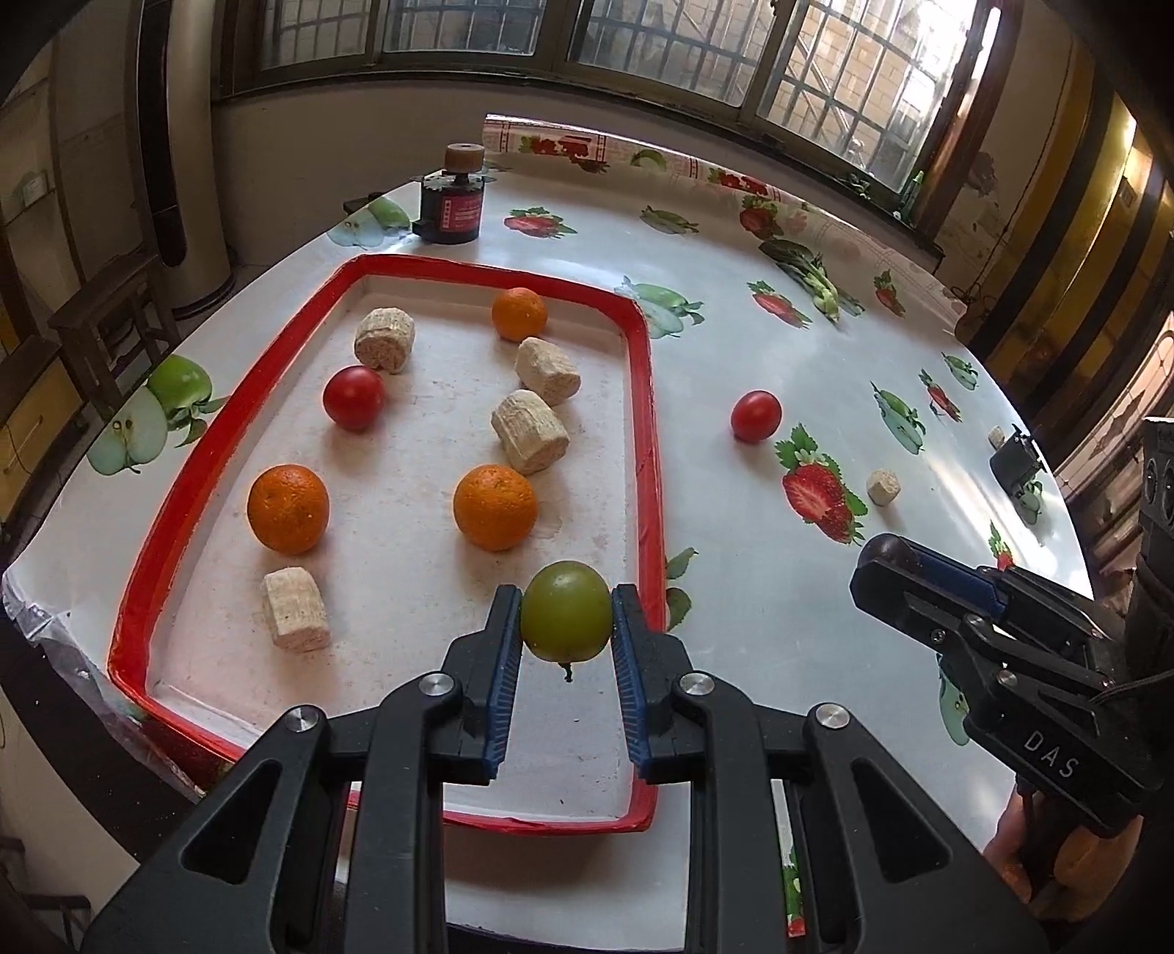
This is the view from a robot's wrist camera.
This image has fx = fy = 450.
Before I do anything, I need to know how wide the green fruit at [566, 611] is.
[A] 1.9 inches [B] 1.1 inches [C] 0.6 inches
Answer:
[B] 1.1 inches
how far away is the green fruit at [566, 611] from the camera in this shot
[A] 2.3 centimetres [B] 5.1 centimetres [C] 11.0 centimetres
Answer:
[C] 11.0 centimetres
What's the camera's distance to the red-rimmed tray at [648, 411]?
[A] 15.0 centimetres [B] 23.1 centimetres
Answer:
[B] 23.1 centimetres
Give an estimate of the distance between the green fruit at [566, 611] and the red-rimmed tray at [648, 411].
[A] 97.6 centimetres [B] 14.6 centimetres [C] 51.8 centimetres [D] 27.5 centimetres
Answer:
[B] 14.6 centimetres
